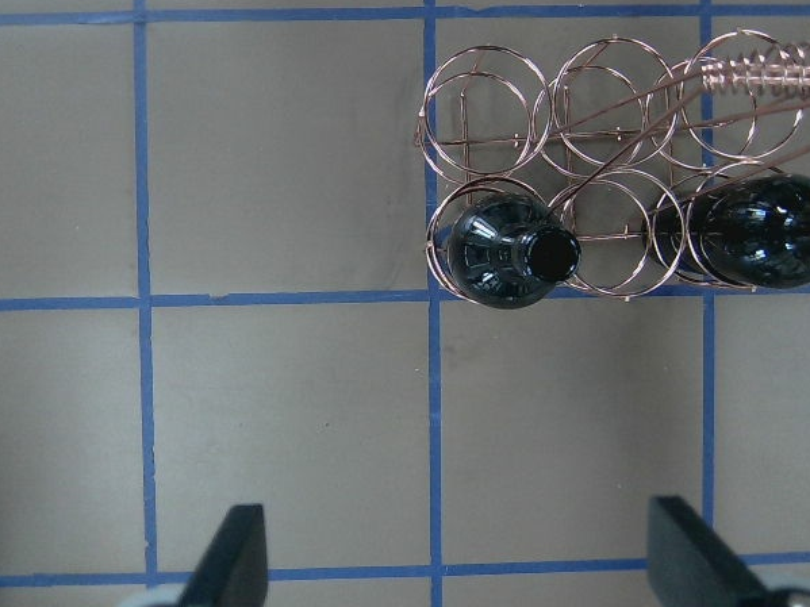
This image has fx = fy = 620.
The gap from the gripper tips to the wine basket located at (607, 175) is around 43.3 cm.
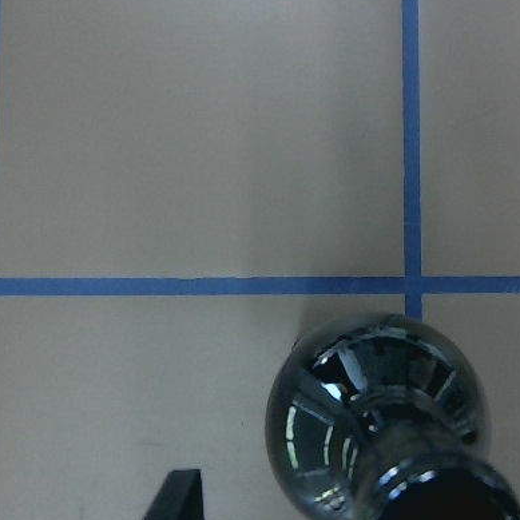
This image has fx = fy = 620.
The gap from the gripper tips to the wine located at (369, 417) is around 1.8 cm.
